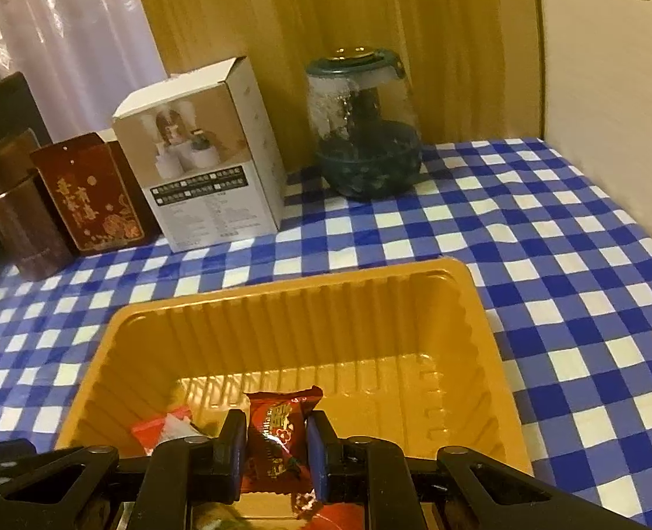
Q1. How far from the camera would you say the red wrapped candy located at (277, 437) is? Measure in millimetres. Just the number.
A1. 125

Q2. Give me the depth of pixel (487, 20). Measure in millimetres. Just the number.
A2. 484

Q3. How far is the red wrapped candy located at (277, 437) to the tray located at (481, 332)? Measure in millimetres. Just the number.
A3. 157

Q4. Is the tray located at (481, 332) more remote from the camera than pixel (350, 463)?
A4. Yes

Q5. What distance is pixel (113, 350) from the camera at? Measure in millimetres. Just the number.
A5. 291

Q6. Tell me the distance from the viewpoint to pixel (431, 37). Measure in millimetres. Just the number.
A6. 498

